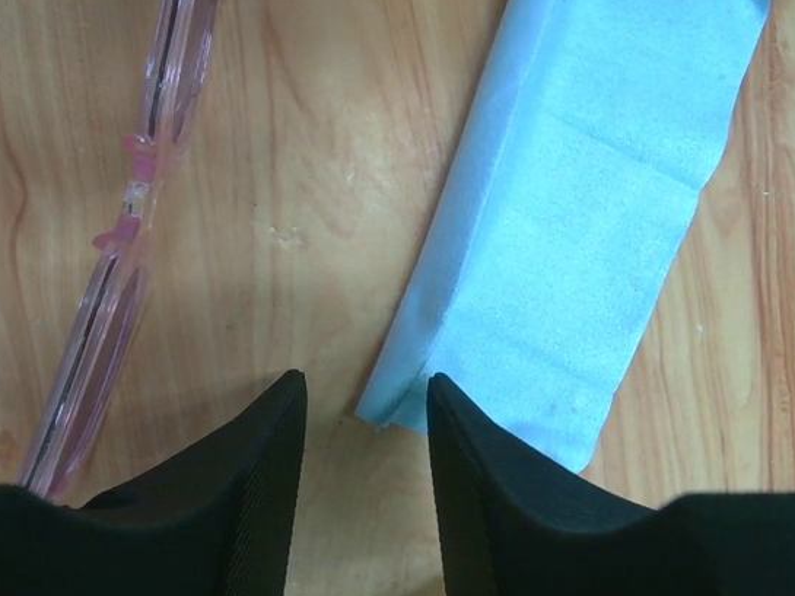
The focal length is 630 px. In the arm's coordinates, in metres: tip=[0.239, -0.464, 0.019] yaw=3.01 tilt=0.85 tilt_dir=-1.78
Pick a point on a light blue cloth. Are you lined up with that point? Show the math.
Light blue cloth: at (630, 24)
Going straight down, the gripper lands at: (361, 379)
Gap right in the image ≈ 0.064 m
Gap up in the image ≈ 0.088 m
Image right, in the arm's axes = (cos(yaw), sin(yaw)) = (cos(3.01), sin(3.01)) = (-0.991, 0.131)
Image up, in the arm's axes = (-sin(yaw), cos(yaw)) = (-0.131, -0.991)
Move = gap right * image right + gap up * image up = 0.064 * (-0.991, 0.131) + 0.088 * (-0.131, -0.991) = (-0.075, -0.079) m
Target = tip + move = (0.239, -0.464) + (-0.075, -0.079) = (0.164, -0.543) m
Length of the move = sqrt((-0.075)^2 + (-0.079)^2) = 0.109 m
Lined up (within 0.02 m)? 0.109 >= 0.02, so no
